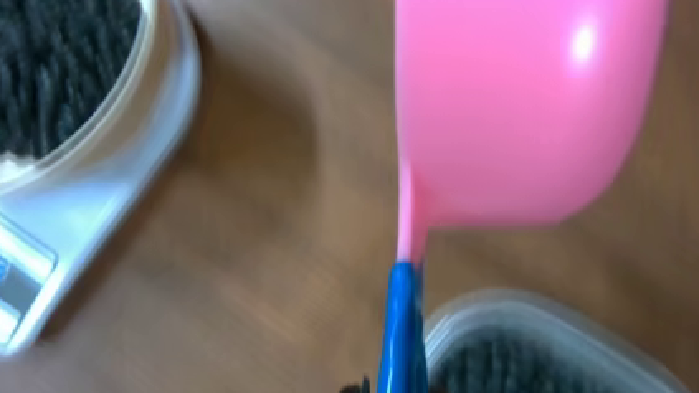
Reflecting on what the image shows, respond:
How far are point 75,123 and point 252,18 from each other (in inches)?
4.61

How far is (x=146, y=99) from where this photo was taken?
25.9 centimetres

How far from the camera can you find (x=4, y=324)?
0.983 feet

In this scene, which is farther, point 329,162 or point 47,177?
point 329,162

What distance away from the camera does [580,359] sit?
0.24 meters

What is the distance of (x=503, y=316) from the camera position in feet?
0.76

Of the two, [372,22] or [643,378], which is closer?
[643,378]

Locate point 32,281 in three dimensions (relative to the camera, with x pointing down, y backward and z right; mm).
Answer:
(46, -299, -168)

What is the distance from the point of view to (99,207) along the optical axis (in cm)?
30.0

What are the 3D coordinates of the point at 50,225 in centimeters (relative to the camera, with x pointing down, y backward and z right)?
(1.6, -30.0, -15.9)

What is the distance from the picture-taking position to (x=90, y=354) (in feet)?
1.03

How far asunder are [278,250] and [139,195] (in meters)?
0.09

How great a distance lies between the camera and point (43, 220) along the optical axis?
0.985ft

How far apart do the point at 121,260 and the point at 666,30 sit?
1.152ft

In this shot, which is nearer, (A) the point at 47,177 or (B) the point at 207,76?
(A) the point at 47,177

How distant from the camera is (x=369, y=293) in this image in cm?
30.5

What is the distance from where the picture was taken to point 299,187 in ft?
1.04

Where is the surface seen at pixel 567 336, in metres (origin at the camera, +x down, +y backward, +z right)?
(0.062, -0.227, 0.097)

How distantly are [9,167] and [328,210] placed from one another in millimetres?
163

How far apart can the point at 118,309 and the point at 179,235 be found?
0.05 m

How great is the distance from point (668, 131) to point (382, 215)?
178 millimetres
